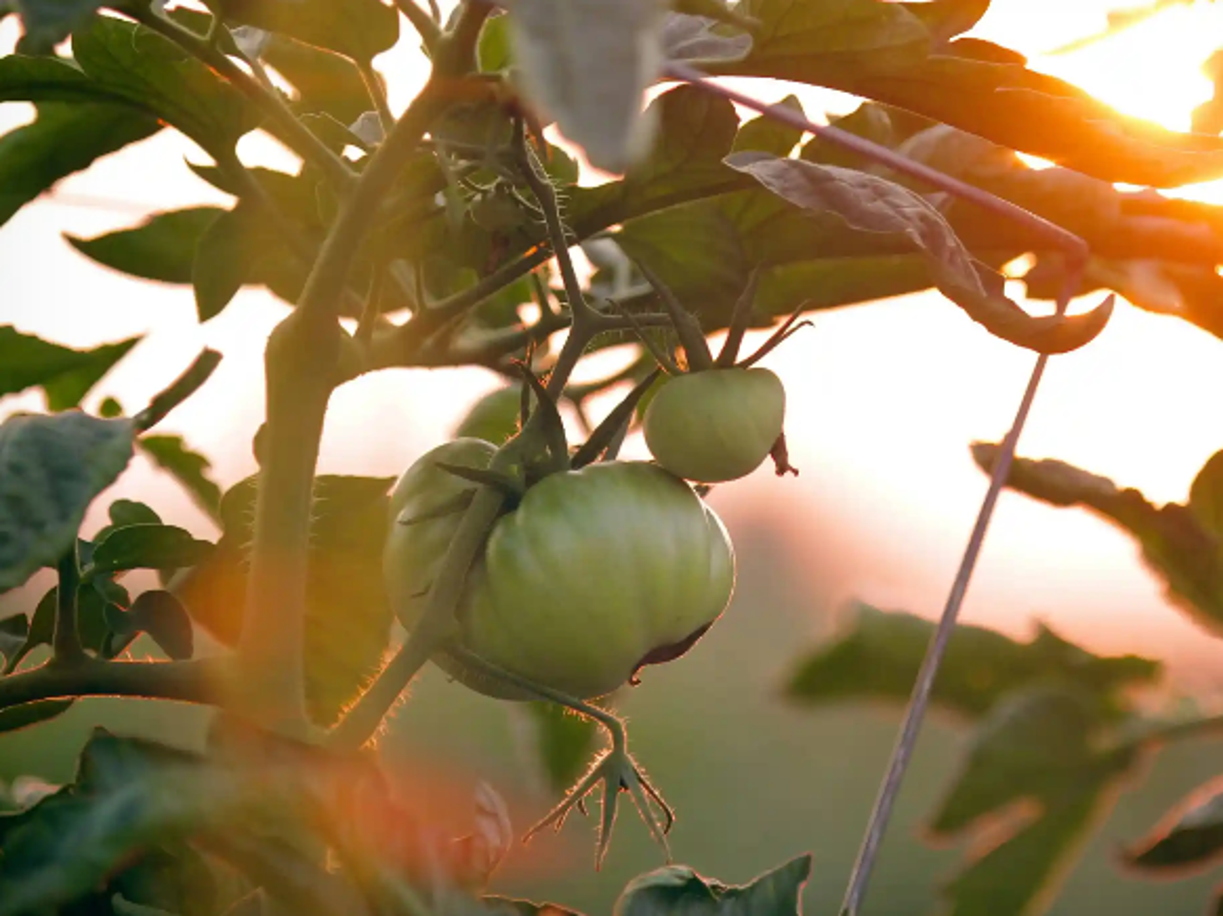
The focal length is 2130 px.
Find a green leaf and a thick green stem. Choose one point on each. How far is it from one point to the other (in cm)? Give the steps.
Green leaf: at (925, 238), depth ≈ 46.5 cm
Thick green stem: at (305, 421), depth ≈ 49.0 cm
Difference in the image plane ≈ 14.7 cm
Depth difference = 49.0 - 46.5 = 2.5 cm
Distance = √(difference in the image plane² + depth difference²) = √(14.7² + 2.5²) = 14.9 cm
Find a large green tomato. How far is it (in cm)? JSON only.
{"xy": [568, 574], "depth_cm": 49.7}
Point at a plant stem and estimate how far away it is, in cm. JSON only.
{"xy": [255, 97], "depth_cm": 48.9}
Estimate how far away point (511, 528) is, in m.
0.501
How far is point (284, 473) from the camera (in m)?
0.487
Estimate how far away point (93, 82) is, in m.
0.535
